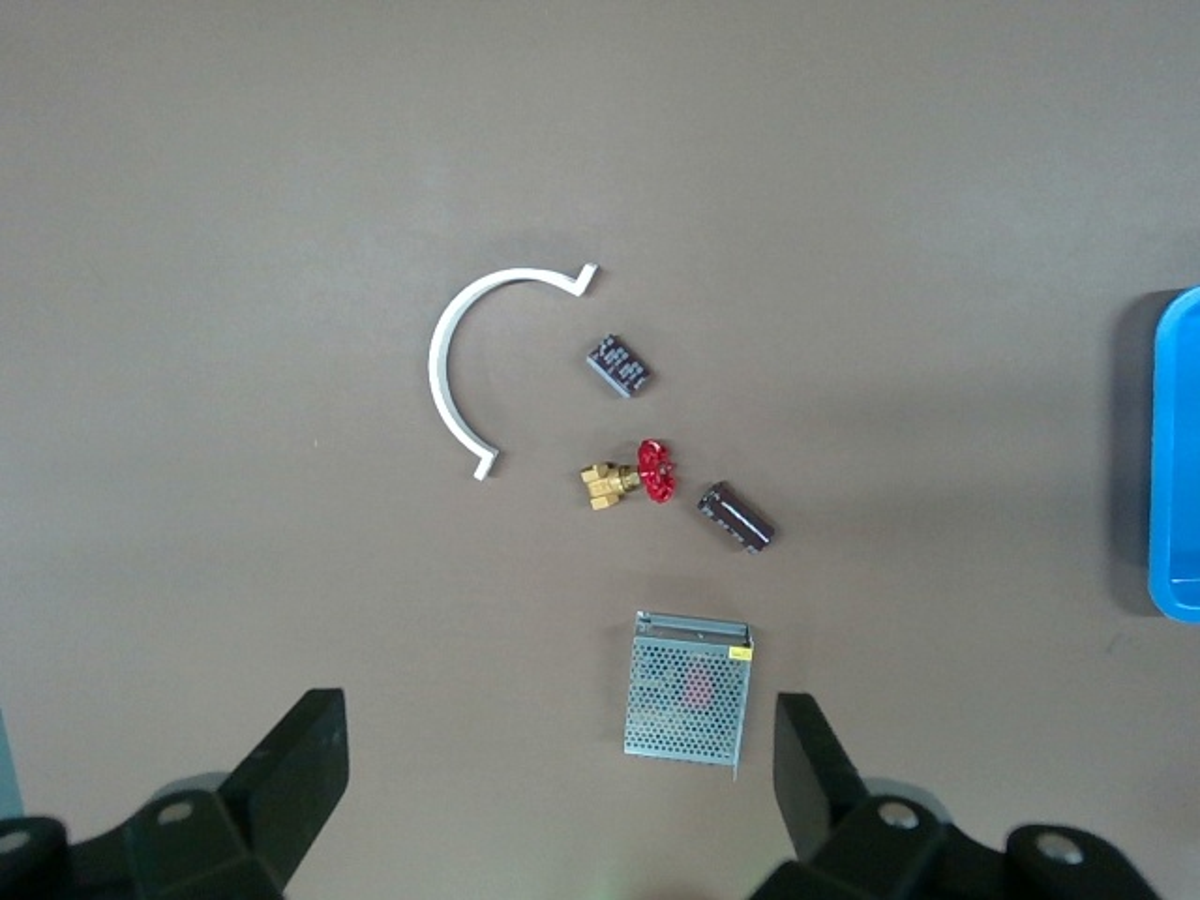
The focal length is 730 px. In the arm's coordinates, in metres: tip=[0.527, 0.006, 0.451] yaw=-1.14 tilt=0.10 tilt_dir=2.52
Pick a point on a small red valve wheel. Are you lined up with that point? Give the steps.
Small red valve wheel: at (657, 469)
Where the gripper would land: (640, 463)
Gap right in the image: about 0.013 m
Gap up in the image: about -0.005 m
Image right, in the arm's axes = (cos(yaw), sin(yaw)) = (cos(-1.14), sin(-1.14)) = (0.418, -0.909)
Image up, in the arm's axes = (-sin(yaw), cos(yaw)) = (0.909, 0.418)
Move = gap right * image right + gap up * image up = 0.013 * (0.418, -0.909) + (-0.005) * (0.909, 0.418) = (0.001, -0.014) m
Goal = tip + move = (0.527, 0.006) + (0.001, -0.014) = (0.528, -0.008) m
Length of the move = sqrt(0.001^2 + (-0.014)^2) = 0.014 m
Lined up (within 0.02 m)? 0.014 < 0.02, so yes
